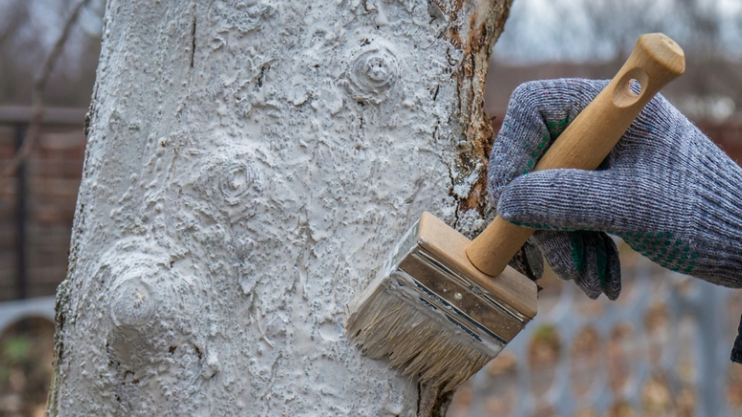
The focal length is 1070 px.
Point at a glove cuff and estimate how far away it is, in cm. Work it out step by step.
Position in the image: (729, 218)
Endpoints: (715, 144), (732, 287)
Apparent size = √((732 - 715)² + (287 - 144)²) = 144 px
Actual size ≈ 8.5 cm
Depth = focal length · actual size / apparent size = 1070 · 8.5 / 144 = 63.2 cm
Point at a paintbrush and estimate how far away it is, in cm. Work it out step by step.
Position in the image: (474, 278)
Endpoints: (391, 364), (674, 44)
Apparent size = √((674 - 391)² + (364 - 44)²) = 427 px
Actual size ≈ 23.6 cm
Depth = focal length · actual size / apparent size = 1070 · 23.6 / 427 = 59.1 cm
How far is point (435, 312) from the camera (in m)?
0.589
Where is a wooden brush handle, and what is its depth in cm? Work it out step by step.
Position in the image: (590, 137)
Endpoints: (477, 266), (673, 43)
Apparent size = √((673 - 477)² + (266 - 43)²) = 297 px
Actual size ≈ 16.4 cm
Depth = focal length · actual size / apparent size = 1070 · 16.4 / 297 = 59.1 cm
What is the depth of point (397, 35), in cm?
59.1
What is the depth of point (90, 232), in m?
0.594
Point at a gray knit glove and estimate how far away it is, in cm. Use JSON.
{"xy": [629, 193], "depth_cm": 60.4}
